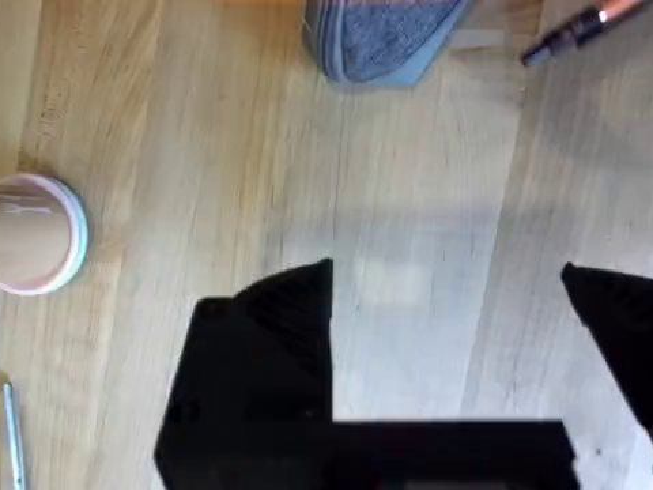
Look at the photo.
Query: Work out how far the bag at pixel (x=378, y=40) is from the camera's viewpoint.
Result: 24.6 centimetres
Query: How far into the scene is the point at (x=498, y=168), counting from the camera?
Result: 27.6 centimetres
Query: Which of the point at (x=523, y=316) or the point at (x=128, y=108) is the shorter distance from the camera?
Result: The point at (x=523, y=316)
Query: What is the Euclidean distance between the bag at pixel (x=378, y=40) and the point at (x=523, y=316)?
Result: 16.6 centimetres
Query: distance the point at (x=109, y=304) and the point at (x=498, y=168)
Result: 26.2 centimetres
